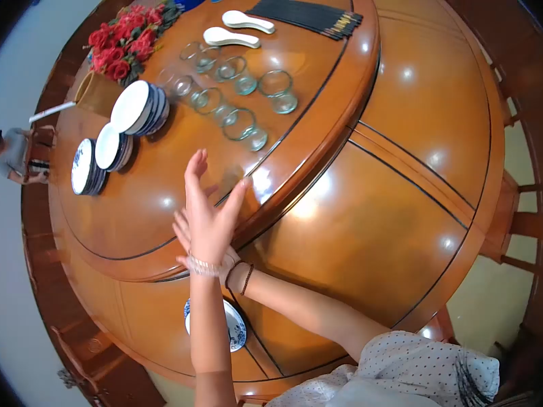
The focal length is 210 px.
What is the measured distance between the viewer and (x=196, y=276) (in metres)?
0.22

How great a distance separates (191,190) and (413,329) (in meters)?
0.51

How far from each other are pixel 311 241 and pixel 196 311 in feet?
0.78

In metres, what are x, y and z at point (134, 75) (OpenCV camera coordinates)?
(-0.424, -0.395, 0.446)

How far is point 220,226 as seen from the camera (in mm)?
220

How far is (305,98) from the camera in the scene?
1.050ft

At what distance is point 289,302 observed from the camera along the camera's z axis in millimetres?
281

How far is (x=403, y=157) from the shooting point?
328 millimetres

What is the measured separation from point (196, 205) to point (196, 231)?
0.093 feet

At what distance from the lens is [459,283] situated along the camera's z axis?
290 millimetres

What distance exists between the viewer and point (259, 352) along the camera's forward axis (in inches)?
15.35

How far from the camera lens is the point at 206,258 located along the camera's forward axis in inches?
8.54

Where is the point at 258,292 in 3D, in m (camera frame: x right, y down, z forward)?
(-0.020, 0.134, 0.295)

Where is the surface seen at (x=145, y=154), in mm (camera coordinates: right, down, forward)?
(-290, -113, 408)

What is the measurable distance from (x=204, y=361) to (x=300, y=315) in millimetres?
163

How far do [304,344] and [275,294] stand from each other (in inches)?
7.01

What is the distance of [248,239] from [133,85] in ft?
1.30

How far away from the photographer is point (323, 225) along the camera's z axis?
38.2 cm
